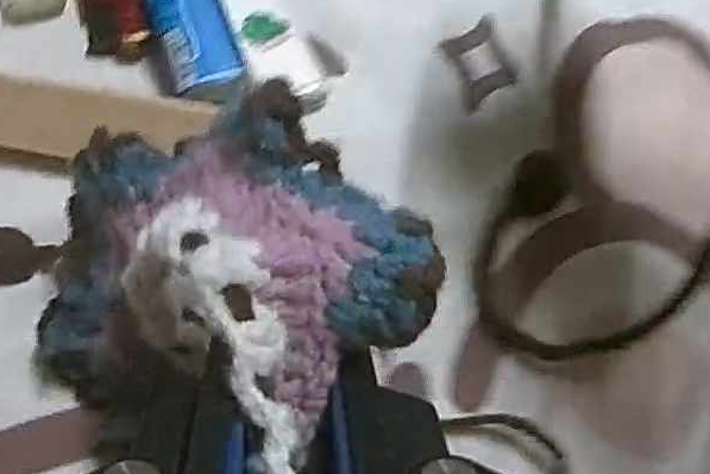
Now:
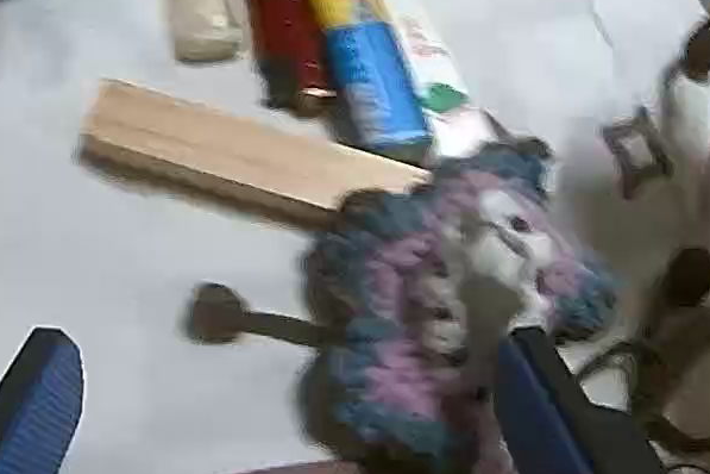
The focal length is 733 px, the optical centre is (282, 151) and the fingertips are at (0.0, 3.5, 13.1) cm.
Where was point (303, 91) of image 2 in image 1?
[124, 38]
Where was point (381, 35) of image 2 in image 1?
out of view
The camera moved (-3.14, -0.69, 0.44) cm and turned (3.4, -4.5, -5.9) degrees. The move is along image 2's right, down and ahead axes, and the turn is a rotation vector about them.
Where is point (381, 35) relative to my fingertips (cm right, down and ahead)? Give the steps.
In image 1: out of view, so can't triangulate
Depth ~ 19.6 cm
Right of the camera = (x - centre x) * depth / focal length = (381 - 282) * 19.6 / 733 = 2.6 cm
Down from the camera = (y - centre y) * depth / focal length = (35 - 151) * 19.6 / 733 = -3.1 cm
From the fingertips = (right, down, depth) - fingertips = (2.6, -3.1, 19.6) - (0.0, 3.5, 13.1) = (2.6, -6.6, 6.5) cm
Would closing now pinch that exact spot? no
